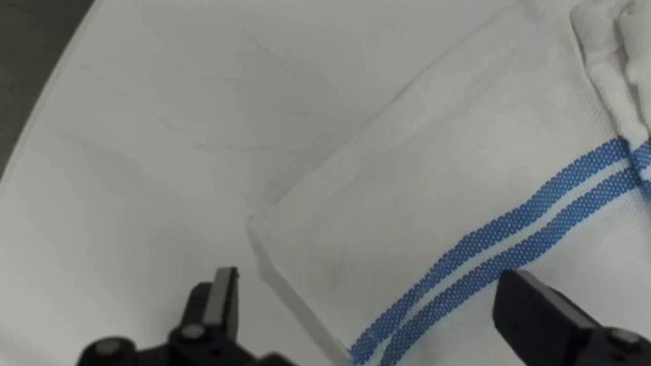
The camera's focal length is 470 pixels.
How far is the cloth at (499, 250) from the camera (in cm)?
17.6
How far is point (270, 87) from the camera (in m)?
0.17
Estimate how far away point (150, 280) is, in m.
0.18
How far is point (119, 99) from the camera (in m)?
0.16
